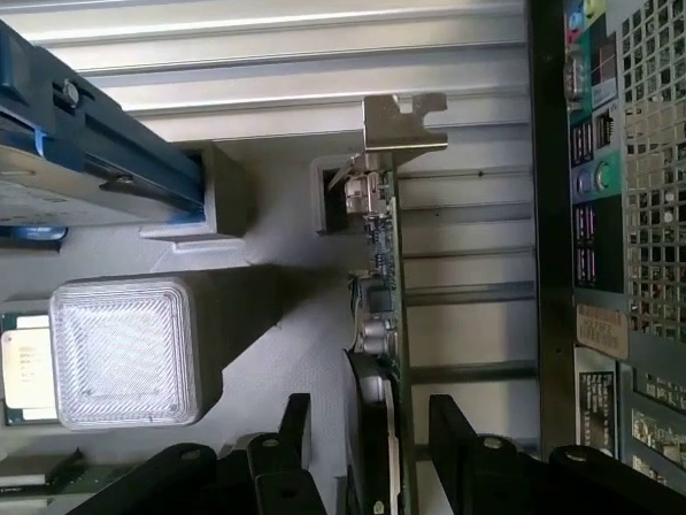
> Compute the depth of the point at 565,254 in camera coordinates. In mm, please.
204mm
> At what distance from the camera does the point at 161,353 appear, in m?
0.081m
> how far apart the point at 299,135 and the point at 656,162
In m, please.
0.149m
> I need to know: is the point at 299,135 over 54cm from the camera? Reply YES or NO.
NO
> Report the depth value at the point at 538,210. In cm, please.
20.6cm
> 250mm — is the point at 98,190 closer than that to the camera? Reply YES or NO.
YES
